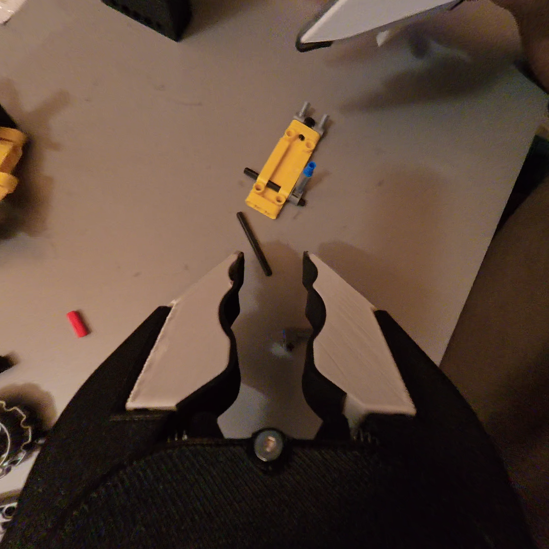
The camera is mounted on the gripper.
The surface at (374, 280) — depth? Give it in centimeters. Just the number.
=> 18.5
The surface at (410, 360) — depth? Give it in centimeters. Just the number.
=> 7.5
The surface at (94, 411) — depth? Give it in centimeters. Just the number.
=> 6.0
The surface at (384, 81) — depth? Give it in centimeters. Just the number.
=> 21.6
